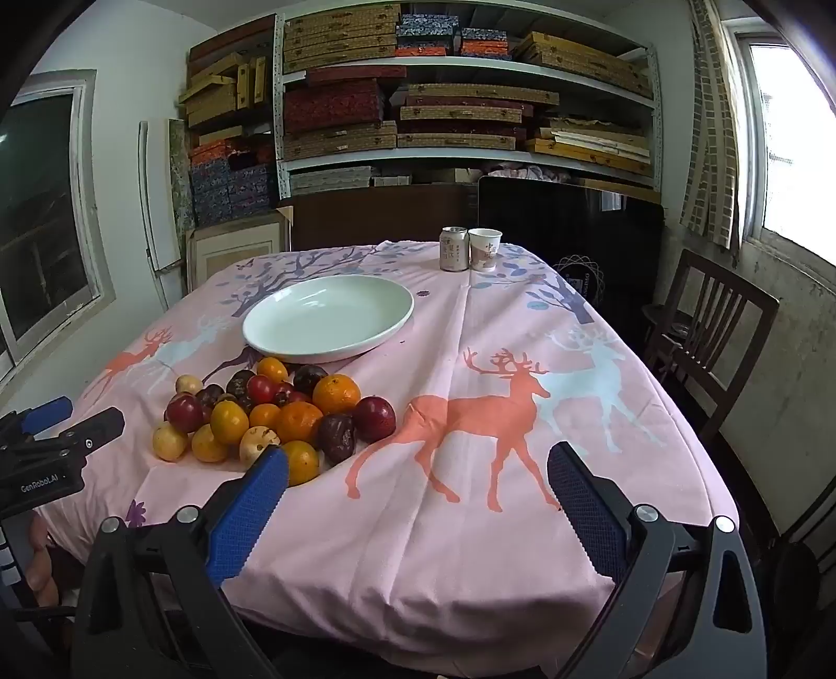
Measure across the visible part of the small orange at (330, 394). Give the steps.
Actual span ≈ 4.7 cm
Endpoints: (312, 394), (360, 394)
Span in the image = 360 - 312 = 48 px
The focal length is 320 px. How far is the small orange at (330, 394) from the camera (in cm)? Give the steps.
Depth = focal length · actual span / span in the image = 320 · 4.7 / 48 = 31.3 cm
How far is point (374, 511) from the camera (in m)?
0.21
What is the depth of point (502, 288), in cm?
57.4
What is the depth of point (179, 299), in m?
1.40
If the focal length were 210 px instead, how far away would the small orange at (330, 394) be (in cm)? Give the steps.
Depth = focal length · actual span / span in the image = 210 · 4.7 / 48 = 20.6 cm
